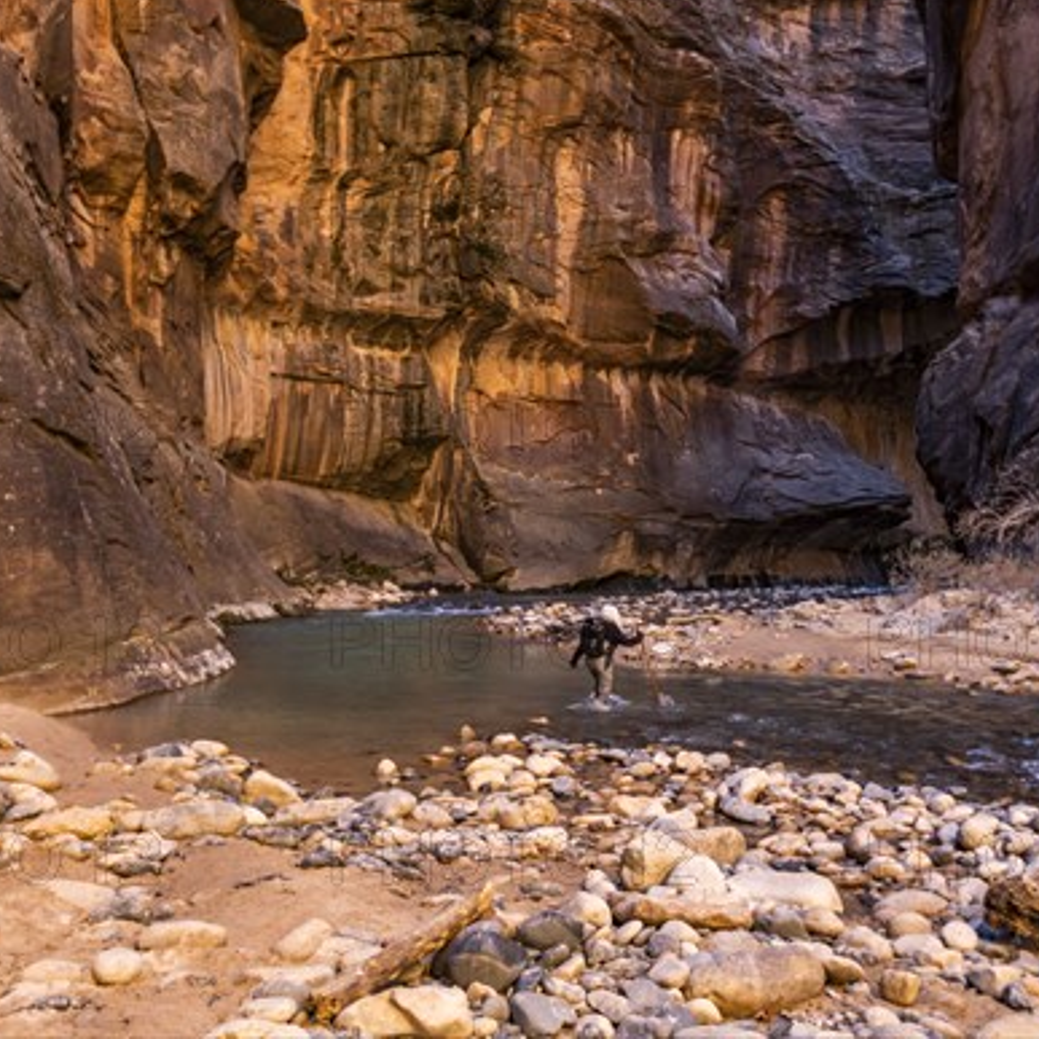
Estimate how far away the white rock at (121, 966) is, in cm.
391.8
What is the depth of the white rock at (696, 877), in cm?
501.6
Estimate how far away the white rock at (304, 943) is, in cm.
427.0
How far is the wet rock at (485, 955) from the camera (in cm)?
406.6
